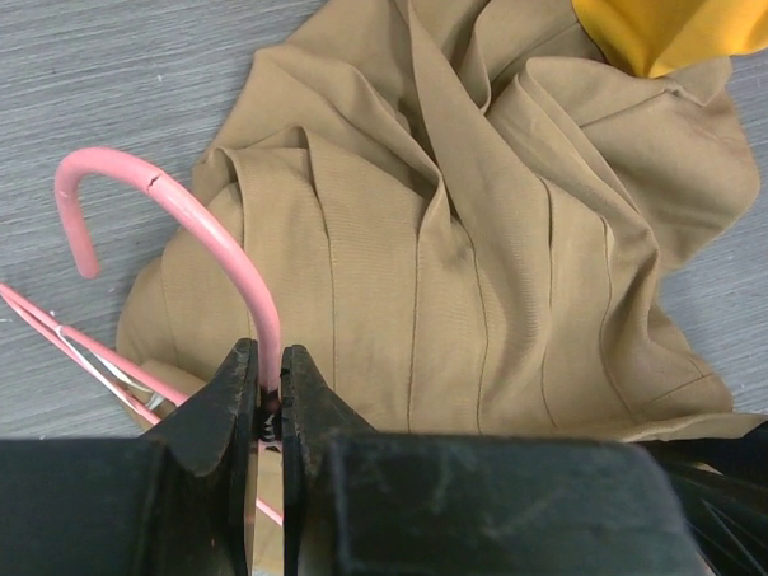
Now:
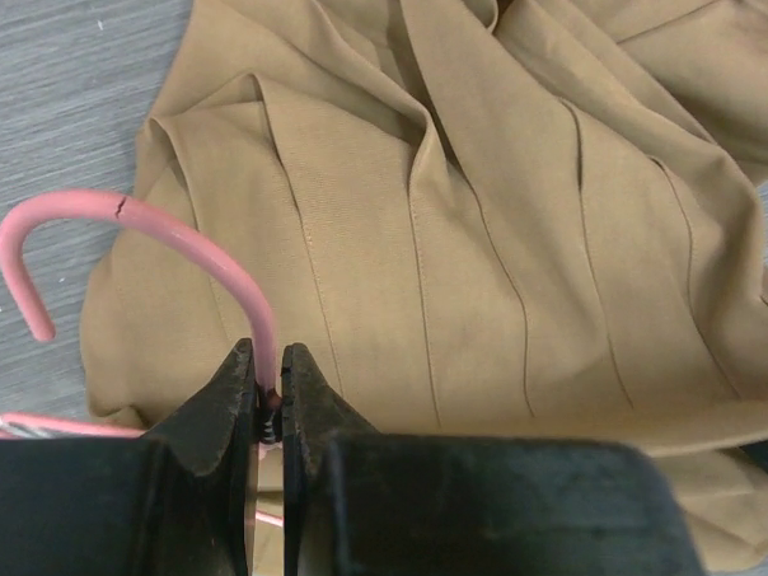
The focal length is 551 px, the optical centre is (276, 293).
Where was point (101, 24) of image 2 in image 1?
[160, 77]
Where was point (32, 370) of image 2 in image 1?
[78, 370]
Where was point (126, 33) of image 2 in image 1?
[181, 86]
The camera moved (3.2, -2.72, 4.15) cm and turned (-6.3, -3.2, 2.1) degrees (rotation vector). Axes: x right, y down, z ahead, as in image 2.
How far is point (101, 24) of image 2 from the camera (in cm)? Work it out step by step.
Match in image 1: (160, 77)
Lens distortion: small
Without the rotation = (160, 77) rotated by (6.3, 3.2, -2.1) degrees = (178, 11)
Parallax in x = 178 − 101 = 77 px
Pixels from centre = 178 − 276 = -98 px
Depth = (focal length × move right − pixels from centre × move ahead) ÷ parallax = (551 × 3.2 − (-98) × 4.15) ÷ 77 = (1763.2 − (-406.7)) ÷ 77 = 2169.9 ÷ 77 = 28.2 cm
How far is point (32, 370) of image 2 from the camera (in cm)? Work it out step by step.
Match in image 1: (78, 370)
Lens distortion: small
Without the rotation = (78, 370) rotated by (6.3, 3.2, -2.1) degrees = (116, 315)
Parallax in x = 116 − 32 = 84 px
Pixels from centre = 116 − 276 = -160 px
Depth = (focal length × move right − pixels from centre × move ahead) ÷ parallax = (551 × 3.2 − (-160) × 4.15) ÷ 84 = (1763.2 − (-664)) ÷ 84 = 2427.2 ÷ 84 = 28.9 cm
